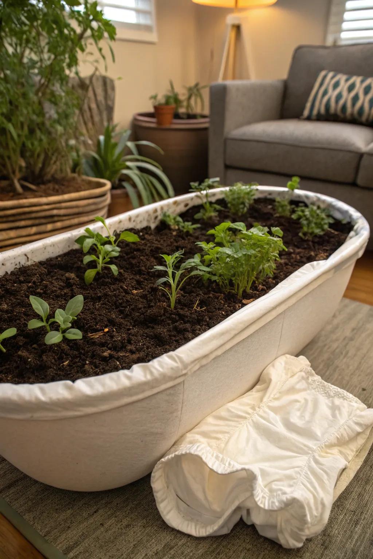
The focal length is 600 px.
**Question:** Can the hand, opened 0.5 feet, get around the terracotta pot seen at (176, 147)? Return JSON.
**Answer:** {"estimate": false}

**Question:** The gray sofa armrest — how wide is it in reality? (in feet) Return JSON.
**Answer:** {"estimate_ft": 0.8}

